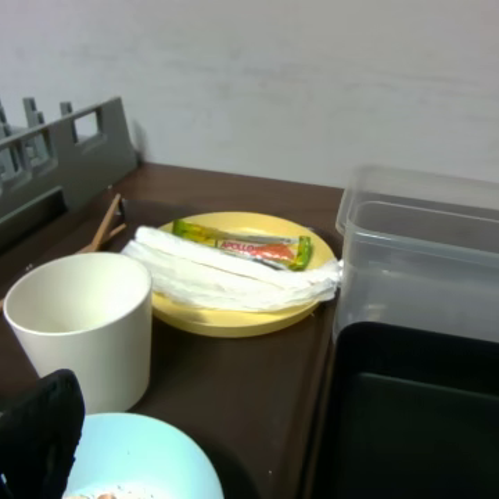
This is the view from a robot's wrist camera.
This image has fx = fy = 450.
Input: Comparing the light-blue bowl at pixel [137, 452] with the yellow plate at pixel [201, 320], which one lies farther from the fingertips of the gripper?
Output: yellow plate
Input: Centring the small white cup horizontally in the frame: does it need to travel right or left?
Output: right
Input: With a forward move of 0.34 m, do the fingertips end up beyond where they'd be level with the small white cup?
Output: yes
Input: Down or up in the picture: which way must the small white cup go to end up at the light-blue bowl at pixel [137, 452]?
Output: down
